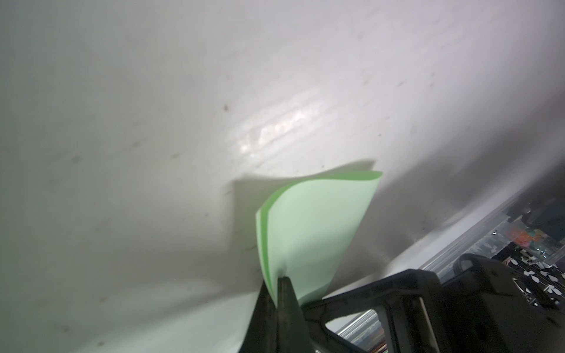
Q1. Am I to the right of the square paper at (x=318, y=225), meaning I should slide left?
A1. Nope.

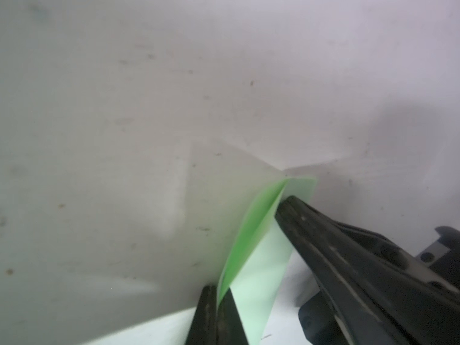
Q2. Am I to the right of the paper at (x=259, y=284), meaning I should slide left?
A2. Nope.

